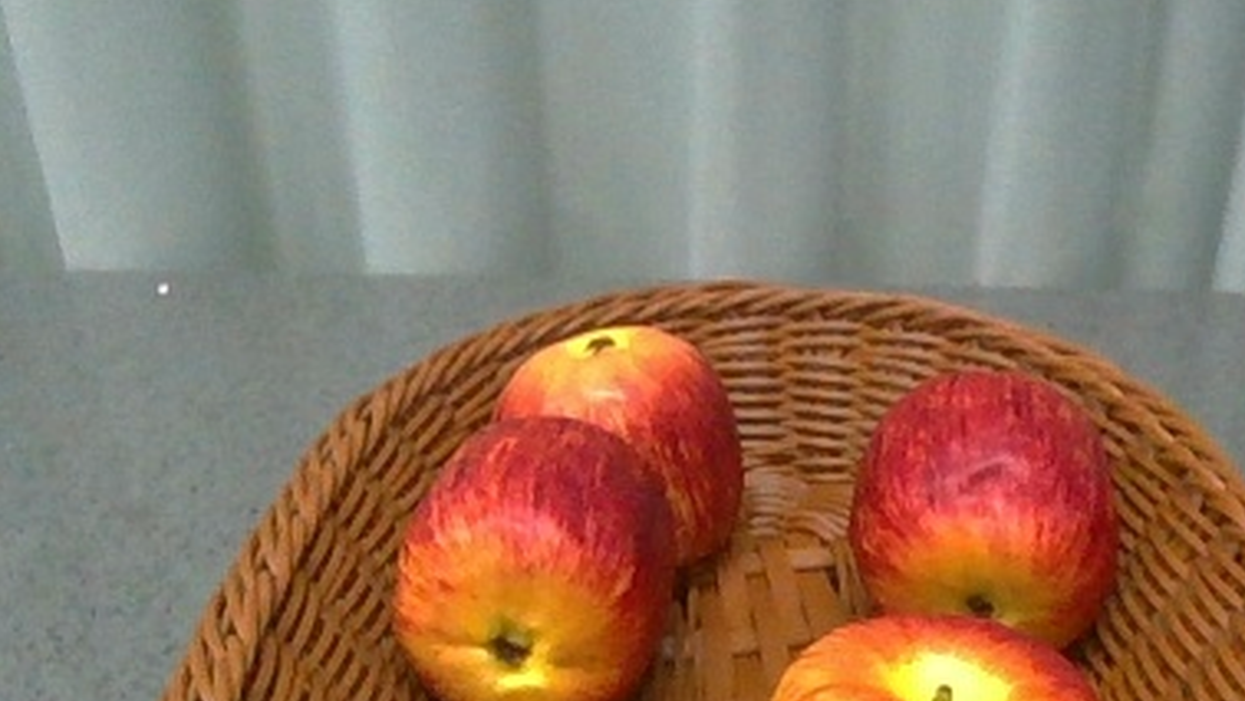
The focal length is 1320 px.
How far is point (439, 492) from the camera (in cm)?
30.0
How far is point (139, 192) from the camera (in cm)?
64.1
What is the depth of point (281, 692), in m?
0.273
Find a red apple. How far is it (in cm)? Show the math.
Position in the image: (983, 515)
Edges: (857, 472), (1118, 524)
Apparent span = sqrt((1118 - 857)^2 + (524 - 472)^2) = 266 px
Actual span: about 6.6 cm
Depth = focal length * actual span / apparent span = 1320 * 6.6 / 266 = 32.8 cm
